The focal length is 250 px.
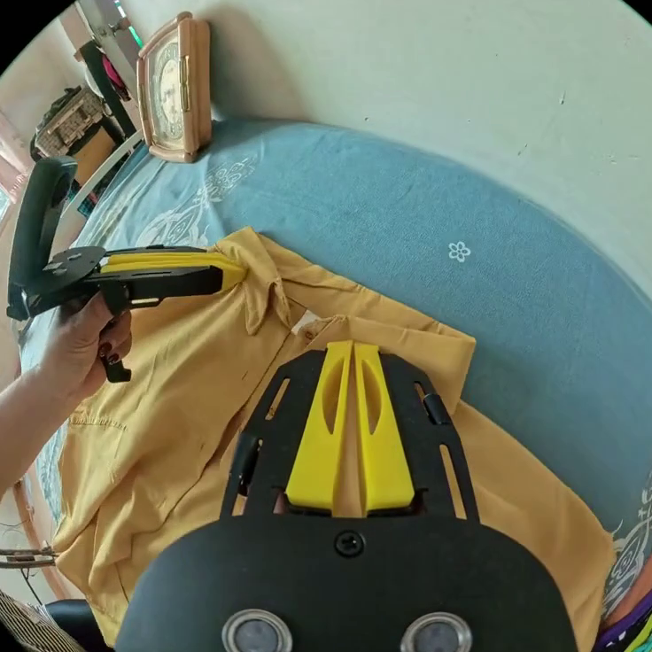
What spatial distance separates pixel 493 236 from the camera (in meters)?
0.217

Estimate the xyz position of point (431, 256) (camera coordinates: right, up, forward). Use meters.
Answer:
(0.102, 0.070, 0.226)

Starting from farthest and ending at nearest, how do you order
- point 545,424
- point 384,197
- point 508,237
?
point 384,197 > point 508,237 > point 545,424

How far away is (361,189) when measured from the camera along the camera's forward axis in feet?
0.922

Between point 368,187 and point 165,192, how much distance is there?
441 mm

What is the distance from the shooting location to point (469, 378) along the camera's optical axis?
7.01 inches

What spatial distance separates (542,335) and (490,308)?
2.28 inches

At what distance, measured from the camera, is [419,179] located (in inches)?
10.54

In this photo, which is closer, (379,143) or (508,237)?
(508,237)

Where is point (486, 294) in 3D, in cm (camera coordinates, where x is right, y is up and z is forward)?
(14.7, 3.2, 19.8)

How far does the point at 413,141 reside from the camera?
29.8cm

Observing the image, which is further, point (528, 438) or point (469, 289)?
point (469, 289)

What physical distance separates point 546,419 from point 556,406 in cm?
1.7

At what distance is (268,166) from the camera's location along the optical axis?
1.149 ft

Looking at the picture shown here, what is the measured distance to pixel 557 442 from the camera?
136 millimetres

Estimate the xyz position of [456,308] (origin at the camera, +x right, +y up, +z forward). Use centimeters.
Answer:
(11.5, 1.8, 20.1)

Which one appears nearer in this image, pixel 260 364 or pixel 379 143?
pixel 260 364

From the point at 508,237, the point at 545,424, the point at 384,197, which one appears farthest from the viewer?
the point at 384,197

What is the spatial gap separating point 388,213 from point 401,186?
50 mm

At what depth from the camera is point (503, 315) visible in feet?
0.615

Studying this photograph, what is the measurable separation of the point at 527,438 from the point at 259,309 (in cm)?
26.0

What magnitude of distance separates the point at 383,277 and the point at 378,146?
235 millimetres

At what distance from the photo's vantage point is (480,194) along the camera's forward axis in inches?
9.45
